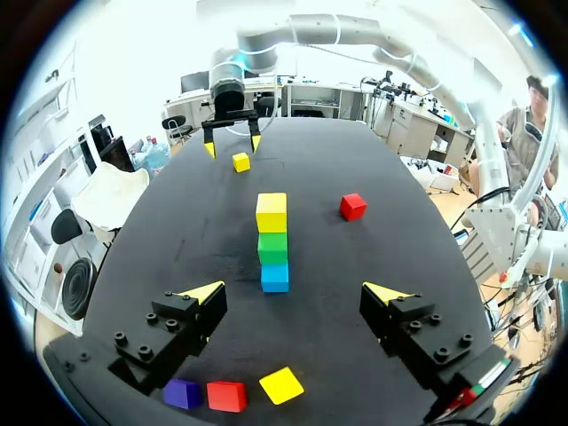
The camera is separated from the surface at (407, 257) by 25 cm.
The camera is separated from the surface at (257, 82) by 214 cm.
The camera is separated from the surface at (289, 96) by 223 cm.
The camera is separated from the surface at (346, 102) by 243 cm.
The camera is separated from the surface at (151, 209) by 31 cm.
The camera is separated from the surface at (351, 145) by 51 cm.
